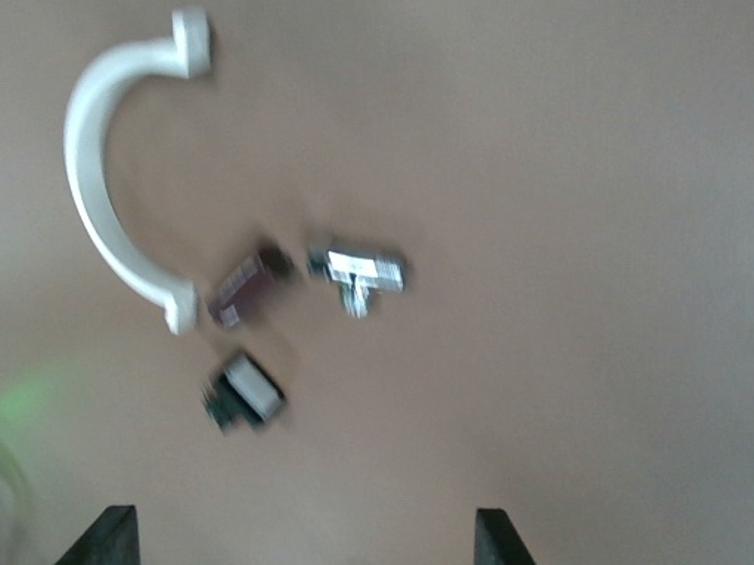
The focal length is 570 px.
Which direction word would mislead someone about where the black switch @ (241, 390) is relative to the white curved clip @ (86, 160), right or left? left
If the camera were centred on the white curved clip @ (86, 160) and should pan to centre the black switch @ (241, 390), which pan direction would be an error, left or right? left
